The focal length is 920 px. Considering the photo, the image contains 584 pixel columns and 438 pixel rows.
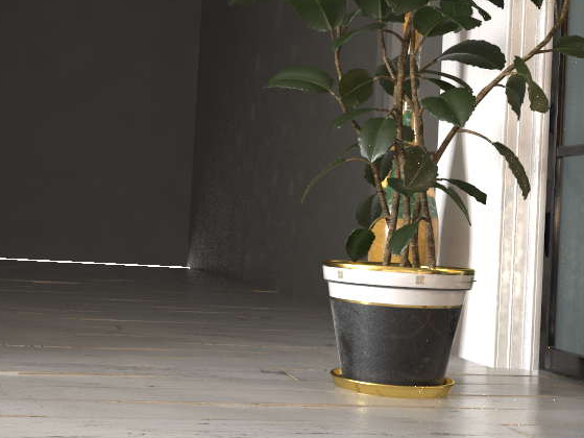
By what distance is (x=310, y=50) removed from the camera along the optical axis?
5.38 meters

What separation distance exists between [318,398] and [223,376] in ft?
1.03

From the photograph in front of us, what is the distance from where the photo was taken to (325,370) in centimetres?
246

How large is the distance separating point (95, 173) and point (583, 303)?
20.7 ft

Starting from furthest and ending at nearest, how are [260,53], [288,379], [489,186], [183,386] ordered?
[260,53] → [489,186] → [288,379] → [183,386]

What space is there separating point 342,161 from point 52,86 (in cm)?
645

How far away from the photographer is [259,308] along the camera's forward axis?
14.4ft

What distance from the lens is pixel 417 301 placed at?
210 cm

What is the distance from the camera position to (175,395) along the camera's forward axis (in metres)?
1.94

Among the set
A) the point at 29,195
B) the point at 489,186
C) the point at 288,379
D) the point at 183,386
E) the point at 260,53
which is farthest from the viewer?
the point at 29,195

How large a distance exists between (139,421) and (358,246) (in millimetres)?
886

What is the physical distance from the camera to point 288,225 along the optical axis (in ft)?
18.4

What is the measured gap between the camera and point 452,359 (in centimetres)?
289

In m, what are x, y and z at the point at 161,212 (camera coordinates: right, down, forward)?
(-1.22, -0.06, 8.53)

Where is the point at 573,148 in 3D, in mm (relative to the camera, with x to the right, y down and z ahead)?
(790, -200, 2700)

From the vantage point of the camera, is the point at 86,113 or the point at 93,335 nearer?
the point at 93,335

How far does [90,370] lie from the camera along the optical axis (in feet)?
7.10

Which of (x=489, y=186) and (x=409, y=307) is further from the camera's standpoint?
(x=489, y=186)

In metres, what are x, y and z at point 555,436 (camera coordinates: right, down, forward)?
(0.49, 0.41, 1.80)

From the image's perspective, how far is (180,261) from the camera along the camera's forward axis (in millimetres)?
8584

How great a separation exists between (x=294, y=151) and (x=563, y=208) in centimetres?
294

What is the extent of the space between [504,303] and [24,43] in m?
6.44

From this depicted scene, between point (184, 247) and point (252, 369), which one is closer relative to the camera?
point (252, 369)
